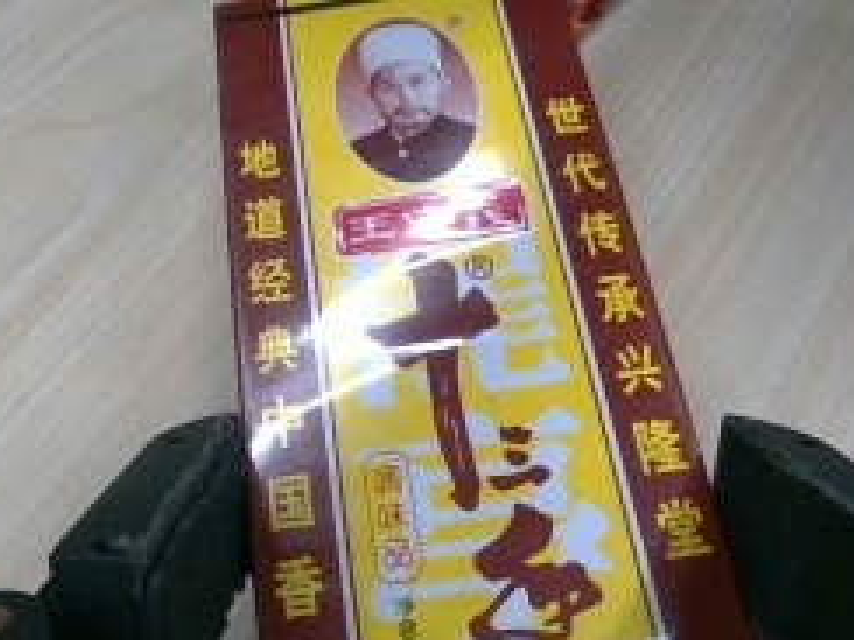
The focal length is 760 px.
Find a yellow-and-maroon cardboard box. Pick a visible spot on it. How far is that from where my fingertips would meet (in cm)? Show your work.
Where the fingertips would meet: at (478, 470), depth ≈ 11.4 cm
Yellow-and-maroon cardboard box: at (498, 585), depth ≈ 9.2 cm
Ahead = object depth - fingertip depth = 9.2 - 11.4 = -2.2 cm
Right of the fingertips ≈ 0.1 cm
Down from the fingertips ≈ 1.2 cm
Straight-line distance = sqrt(ahead^2 + right^2 + down^2) = sqrt((-2.2)^2 + 0.1^2 + 1.2^2) = 2.5 cm
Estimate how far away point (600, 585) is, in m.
0.091
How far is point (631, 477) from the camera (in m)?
0.096
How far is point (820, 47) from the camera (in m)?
0.151
